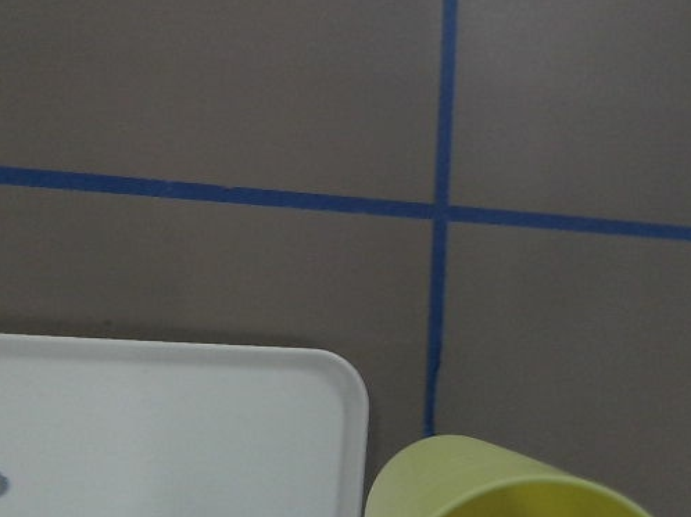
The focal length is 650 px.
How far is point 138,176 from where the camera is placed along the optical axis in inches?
14.56

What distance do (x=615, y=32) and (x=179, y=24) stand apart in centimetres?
29.6

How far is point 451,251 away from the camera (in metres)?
0.413

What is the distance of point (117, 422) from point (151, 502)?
0.049 meters

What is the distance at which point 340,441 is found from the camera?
0.380 metres

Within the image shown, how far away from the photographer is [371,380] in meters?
0.392

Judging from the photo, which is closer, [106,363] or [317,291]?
[106,363]

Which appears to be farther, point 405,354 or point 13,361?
point 405,354

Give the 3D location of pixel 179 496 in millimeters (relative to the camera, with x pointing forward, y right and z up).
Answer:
(357, -93, -134)

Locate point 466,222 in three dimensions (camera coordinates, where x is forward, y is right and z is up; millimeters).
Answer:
(418, 78, 23)

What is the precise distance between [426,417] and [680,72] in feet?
1.007

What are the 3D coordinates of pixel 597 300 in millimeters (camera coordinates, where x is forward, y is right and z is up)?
(436, 168, -28)

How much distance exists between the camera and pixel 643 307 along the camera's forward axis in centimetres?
44.3

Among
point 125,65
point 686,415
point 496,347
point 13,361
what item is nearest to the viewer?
point 13,361

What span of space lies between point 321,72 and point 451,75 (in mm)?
87

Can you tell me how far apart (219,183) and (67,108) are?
0.094 meters

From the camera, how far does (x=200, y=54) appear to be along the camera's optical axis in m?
0.386

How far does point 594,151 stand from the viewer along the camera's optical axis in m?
0.446

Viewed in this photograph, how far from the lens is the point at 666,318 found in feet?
1.467

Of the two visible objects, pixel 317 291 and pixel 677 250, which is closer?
pixel 317 291

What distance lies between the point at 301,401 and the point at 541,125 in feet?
0.792

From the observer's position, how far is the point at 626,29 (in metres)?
0.462

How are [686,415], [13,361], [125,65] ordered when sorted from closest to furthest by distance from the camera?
[13,361] → [125,65] → [686,415]
